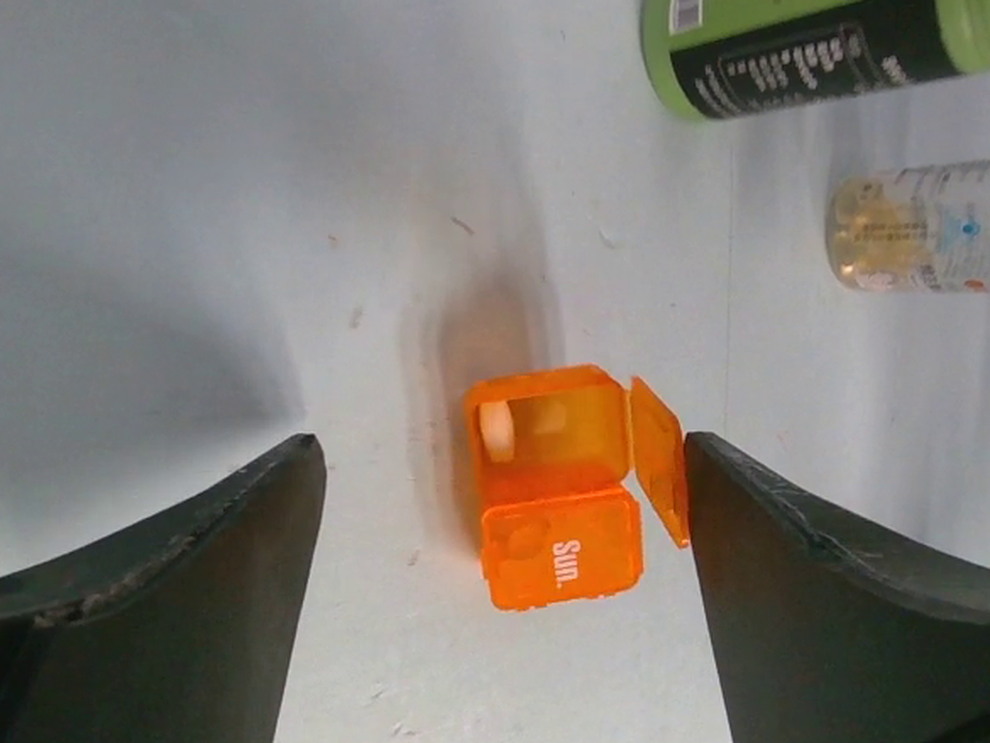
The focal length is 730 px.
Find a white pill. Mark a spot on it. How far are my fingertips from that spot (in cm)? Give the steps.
Where the fingertips would meet: at (501, 456), depth: about 14.9 cm
White pill: at (498, 432), depth: about 17.8 cm
Forward = object depth - fingertip depth = 17.8 - 14.9 = 2.9 cm
Right of the fingertips: about -0.1 cm
Down from the fingertips: about -0.2 cm
Total distance = sqrt(forward^2 + right^2 + down^2) = sqrt(2.9^2 + (-0.1)^2 + (-0.2)^2) = 2.9 cm
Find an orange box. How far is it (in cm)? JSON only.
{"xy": [555, 483], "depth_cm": 17.5}
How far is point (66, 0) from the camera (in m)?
0.124
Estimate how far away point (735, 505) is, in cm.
11.4
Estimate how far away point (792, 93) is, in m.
0.201
